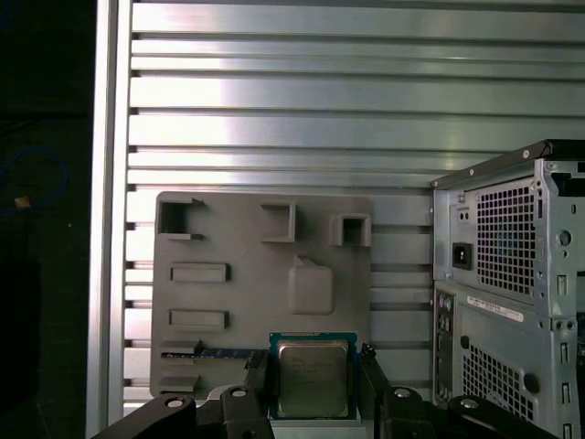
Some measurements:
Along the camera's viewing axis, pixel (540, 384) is 21.0 centimetres out.
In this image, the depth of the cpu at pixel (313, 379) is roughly 15.1 centimetres.
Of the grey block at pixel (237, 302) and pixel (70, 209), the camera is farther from pixel (70, 209).
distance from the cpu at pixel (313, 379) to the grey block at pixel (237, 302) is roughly 22.4 centimetres
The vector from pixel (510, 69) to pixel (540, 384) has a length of 32.3 centimetres.
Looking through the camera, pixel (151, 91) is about 37.8 centimetres away.
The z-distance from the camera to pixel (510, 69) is 38.2 centimetres.
